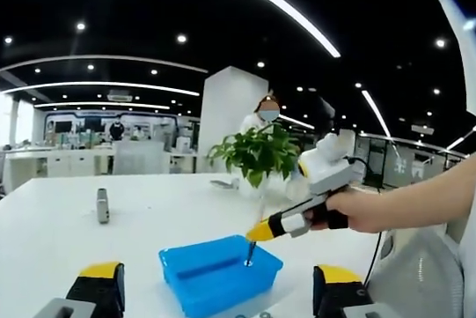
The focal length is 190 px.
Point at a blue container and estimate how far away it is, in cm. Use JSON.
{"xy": [207, 275], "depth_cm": 29.5}
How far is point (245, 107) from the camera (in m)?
2.92
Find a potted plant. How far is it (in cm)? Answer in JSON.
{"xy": [264, 151], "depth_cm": 71.3}
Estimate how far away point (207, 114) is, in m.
3.29
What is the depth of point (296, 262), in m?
0.35
